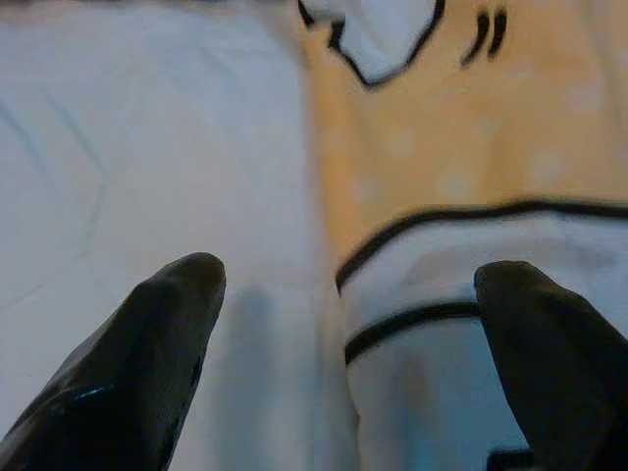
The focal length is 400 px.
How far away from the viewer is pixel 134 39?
204mm

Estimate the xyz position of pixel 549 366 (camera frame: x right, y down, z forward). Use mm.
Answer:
(41, 23, 71)

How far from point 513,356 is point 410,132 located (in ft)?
0.303

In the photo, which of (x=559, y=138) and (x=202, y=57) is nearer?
(x=559, y=138)

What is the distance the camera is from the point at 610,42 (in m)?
0.149

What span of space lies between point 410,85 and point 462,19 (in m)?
0.039

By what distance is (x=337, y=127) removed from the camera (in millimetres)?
160

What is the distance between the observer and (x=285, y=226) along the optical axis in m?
0.151

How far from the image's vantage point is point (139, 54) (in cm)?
19.9

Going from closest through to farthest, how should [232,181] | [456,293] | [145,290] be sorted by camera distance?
[145,290] → [456,293] → [232,181]

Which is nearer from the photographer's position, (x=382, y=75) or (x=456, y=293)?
(x=456, y=293)

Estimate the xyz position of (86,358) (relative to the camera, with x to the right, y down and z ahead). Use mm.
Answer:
(-36, 19, 61)

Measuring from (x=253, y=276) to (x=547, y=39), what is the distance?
0.143m

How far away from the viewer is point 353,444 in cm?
12.0

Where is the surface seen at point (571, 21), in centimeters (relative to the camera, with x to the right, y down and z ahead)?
(9.7, -8.2, 15.2)

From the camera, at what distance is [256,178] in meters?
0.161

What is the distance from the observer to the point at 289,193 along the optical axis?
0.157m

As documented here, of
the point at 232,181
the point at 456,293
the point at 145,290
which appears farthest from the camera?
the point at 232,181

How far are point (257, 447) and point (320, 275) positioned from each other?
0.057 metres

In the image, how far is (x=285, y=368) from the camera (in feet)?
0.416

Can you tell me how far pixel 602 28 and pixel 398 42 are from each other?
2.98 inches

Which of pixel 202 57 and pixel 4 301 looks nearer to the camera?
pixel 4 301

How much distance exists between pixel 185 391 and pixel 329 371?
0.056 metres
